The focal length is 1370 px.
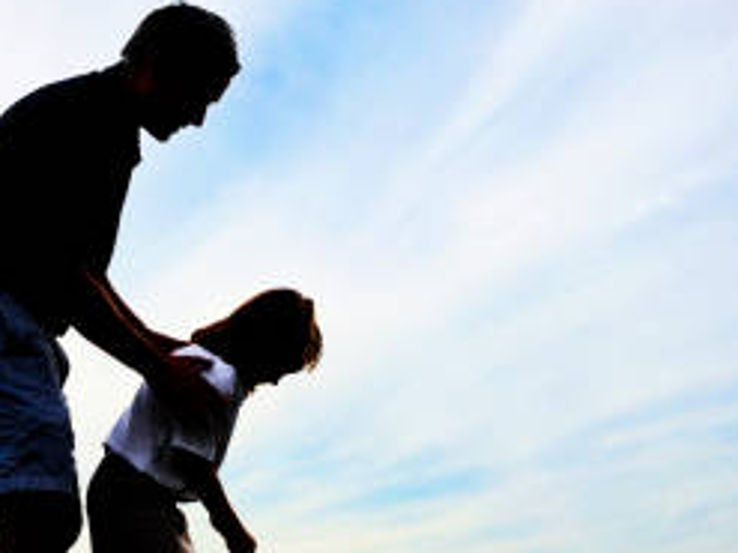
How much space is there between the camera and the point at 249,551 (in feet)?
17.4

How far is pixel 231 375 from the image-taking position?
5043 mm

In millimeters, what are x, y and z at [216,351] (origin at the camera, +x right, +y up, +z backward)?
(-576, -284, -5212)

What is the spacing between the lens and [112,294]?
471 cm

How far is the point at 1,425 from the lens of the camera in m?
4.39

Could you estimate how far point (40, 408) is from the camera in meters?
4.43

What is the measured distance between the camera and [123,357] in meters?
4.61

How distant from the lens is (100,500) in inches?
202

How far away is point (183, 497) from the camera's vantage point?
5151mm

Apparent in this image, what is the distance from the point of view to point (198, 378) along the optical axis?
481cm
